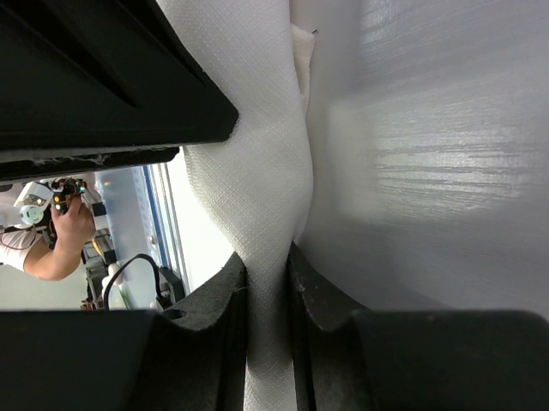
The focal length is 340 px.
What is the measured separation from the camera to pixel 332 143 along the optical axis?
0.115m

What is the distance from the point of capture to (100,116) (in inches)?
3.07

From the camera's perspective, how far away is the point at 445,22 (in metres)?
0.075

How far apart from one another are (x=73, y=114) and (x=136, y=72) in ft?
0.069

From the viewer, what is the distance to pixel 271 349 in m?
0.123

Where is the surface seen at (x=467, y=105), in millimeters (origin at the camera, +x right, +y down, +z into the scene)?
(44, -23, 75)

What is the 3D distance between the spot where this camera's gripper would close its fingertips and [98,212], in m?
0.715

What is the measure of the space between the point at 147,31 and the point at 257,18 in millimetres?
37

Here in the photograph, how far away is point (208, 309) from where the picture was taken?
81 millimetres

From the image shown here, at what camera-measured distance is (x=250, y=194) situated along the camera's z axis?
11.7 centimetres

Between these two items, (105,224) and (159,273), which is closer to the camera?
(159,273)

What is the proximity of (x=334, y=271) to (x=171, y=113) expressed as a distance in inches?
3.20

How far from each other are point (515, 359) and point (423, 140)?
65 mm

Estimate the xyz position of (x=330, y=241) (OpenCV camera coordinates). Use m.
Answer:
(0.022, 0.013, 0.127)

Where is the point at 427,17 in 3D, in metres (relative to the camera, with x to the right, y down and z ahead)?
(0.036, -0.045, 0.078)

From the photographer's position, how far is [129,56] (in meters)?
0.084

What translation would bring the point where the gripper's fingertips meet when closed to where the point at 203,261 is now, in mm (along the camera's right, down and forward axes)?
(-52, 23, 114)

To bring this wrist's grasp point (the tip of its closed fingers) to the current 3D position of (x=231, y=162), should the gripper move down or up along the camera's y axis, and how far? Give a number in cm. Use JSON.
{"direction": "up", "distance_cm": 3.6}

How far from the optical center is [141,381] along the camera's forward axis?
0.122ft

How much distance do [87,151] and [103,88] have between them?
1.5cm

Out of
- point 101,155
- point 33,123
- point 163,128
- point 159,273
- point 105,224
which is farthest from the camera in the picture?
point 105,224

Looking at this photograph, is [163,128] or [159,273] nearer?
[163,128]

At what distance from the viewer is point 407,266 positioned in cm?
9.9

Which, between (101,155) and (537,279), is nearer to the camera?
(537,279)

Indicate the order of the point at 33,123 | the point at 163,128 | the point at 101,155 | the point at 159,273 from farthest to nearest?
the point at 159,273, the point at 101,155, the point at 163,128, the point at 33,123

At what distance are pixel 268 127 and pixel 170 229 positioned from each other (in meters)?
0.231

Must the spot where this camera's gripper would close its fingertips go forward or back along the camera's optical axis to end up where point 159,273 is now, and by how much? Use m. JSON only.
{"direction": "forward", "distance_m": 0.209}
